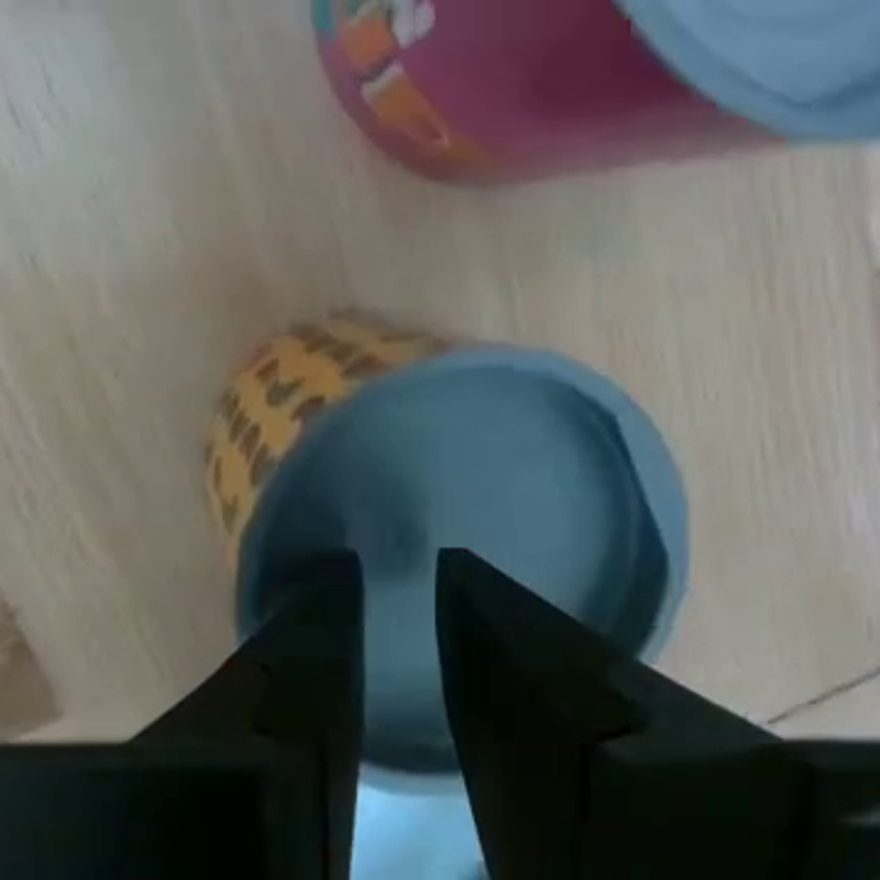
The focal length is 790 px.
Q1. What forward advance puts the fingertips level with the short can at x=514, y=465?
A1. about 1.2 centimeters

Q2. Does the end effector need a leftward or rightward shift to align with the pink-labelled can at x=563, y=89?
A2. right

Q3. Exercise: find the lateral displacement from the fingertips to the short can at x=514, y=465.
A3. right 1.8 centimeters

